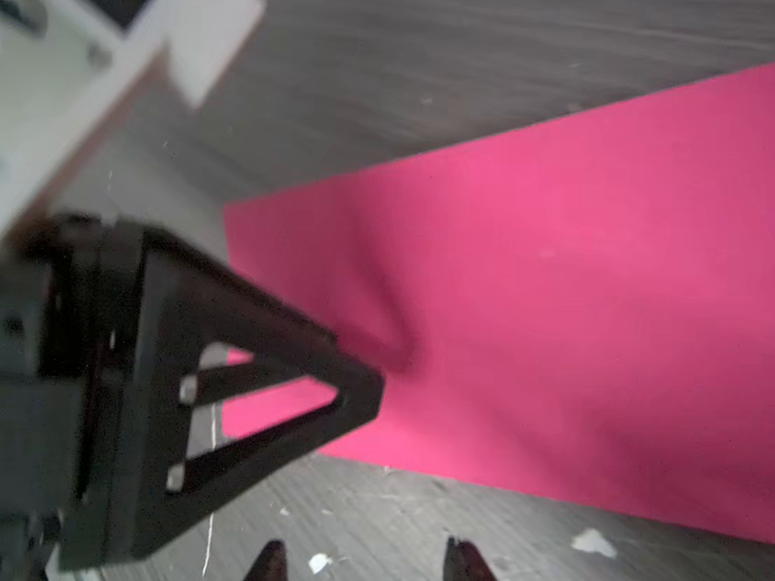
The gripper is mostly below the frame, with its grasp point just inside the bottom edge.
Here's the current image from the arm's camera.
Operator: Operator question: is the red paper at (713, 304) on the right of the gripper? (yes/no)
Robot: Yes.
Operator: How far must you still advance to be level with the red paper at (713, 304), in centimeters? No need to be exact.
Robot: 5
